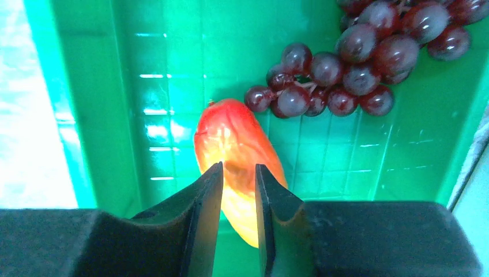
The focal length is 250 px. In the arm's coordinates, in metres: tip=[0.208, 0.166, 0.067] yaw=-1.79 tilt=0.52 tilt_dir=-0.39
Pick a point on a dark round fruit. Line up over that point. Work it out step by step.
Dark round fruit: at (376, 102)
Going straight down, the gripper lands at: (238, 164)
Error right in the image ≈ 0.084 m
Error up in the image ≈ 0.036 m
Image right, in the arm's axes = (cos(yaw), sin(yaw)) = (cos(-1.79), sin(-1.79)) = (-0.217, -0.976)
Image up, in the arm's axes = (-sin(yaw), cos(yaw)) = (0.976, -0.217)
Move = error right * image right + error up * image up = 0.084 * (-0.217, -0.976) + 0.036 * (0.976, -0.217) = (0.017, -0.090) m
New position = tip + move = (0.208, 0.166) + (0.017, -0.090) = (0.225, 0.076) m
Distance to move = sqrt(0.017^2 + (-0.090)^2) = 0.092 m
Lined up before moving (within 0.02 m)? 0.092 >= 0.02, so no
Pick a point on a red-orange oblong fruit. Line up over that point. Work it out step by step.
Red-orange oblong fruit: at (231, 141)
Going straight down, the gripper lands at: (238, 164)
Error right in the image ≈ -0.004 m
Error up in the image ≈ 0.012 m
Image right, in the arm's axes = (cos(yaw), sin(yaw)) = (cos(-1.79), sin(-1.79)) = (-0.217, -0.976)
Image up, in the arm's axes = (-sin(yaw), cos(yaw)) = (0.976, -0.217)
Move = error right * image right + error up * image up = -0.004 * (-0.217, -0.976) + 0.012 * (0.976, -0.217) = (0.013, 0.001) m
New position = tip + move = (0.208, 0.166) + (0.013, 0.001) = (0.221, 0.167) m
Distance to move = sqrt(0.013^2 + 0.001^2) = 0.013 m
Lined up before moving (within 0.02 m)? 0.013 < 0.02, so yes
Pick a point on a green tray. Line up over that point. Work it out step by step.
Green tray: at (141, 57)
Going straight down, the gripper lands at: (238, 164)
Error right in the image ≈ -0.064 m
Error up in the image ≈ 0.061 m
Image right, in the arm's axes = (cos(yaw), sin(yaw)) = (cos(-1.79), sin(-1.79)) = (-0.217, -0.976)
Image up, in the arm's axes = (-sin(yaw), cos(yaw)) = (0.976, -0.217)
Move = error right * image right + error up * image up = -0.064 * (-0.217, -0.976) + 0.061 * (0.976, -0.217) = (0.073, 0.049) m
New position = tip + move = (0.208, 0.166) + (0.073, 0.049) = (0.281, 0.215) m
Distance to move = sqrt(0.073^2 + 0.049^2) = 0.088 m
Lined up before moving (within 0.02 m)? 0.088 >= 0.02, so no
